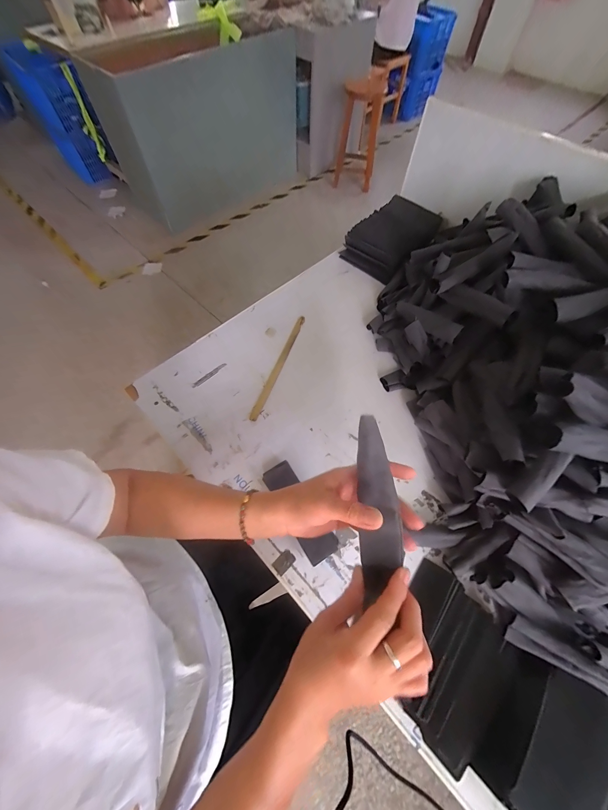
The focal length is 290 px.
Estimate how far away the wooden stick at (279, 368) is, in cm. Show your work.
Endpoints: (304, 316), (251, 421)
Real size ≈ 23.9 cm
Size in the image = √((304 − 251)² + (421 − 316)²) = 118 px
Depth = focal length × real size / size in the image = 290 × 23.9 / 118 = 58.7 cm
